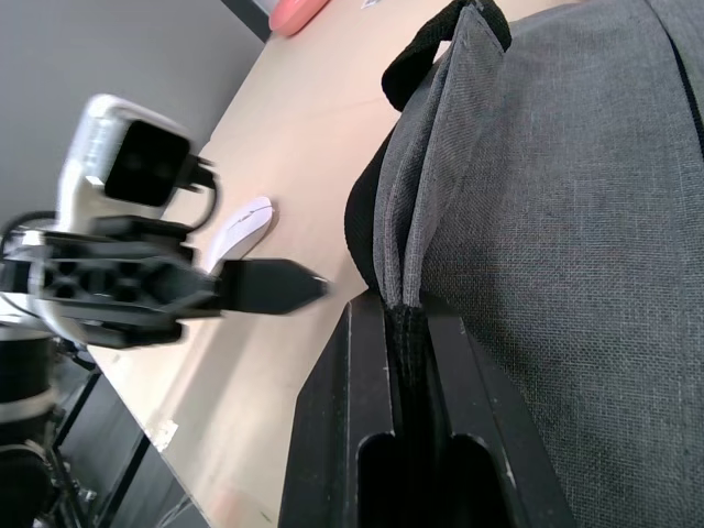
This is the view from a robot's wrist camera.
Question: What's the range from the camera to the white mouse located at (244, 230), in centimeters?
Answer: approximately 43.9 centimeters

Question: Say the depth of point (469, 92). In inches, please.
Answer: approximately 4.1 inches

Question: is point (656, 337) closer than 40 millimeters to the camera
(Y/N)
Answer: N

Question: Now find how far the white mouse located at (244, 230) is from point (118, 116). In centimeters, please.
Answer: approximately 24.9 centimeters

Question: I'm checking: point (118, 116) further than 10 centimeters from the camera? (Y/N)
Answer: Y

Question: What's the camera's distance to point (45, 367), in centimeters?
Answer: approximately 28.0 centimeters

